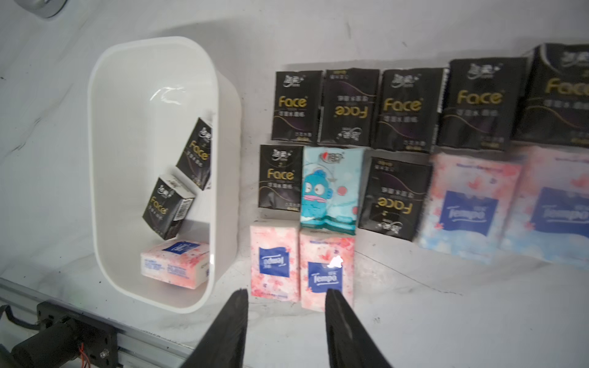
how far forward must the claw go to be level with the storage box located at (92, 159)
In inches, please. 5.7 inches
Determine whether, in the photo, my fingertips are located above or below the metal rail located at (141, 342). above
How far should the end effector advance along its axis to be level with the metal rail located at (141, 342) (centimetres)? 12.0 centimetres
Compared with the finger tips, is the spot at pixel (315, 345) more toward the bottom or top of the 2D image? bottom
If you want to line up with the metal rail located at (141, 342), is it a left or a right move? left
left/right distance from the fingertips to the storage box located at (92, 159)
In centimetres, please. left 21.0 centimetres
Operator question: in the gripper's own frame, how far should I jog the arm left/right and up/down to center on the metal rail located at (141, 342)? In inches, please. left 9.0 inches, down 10.2 inches
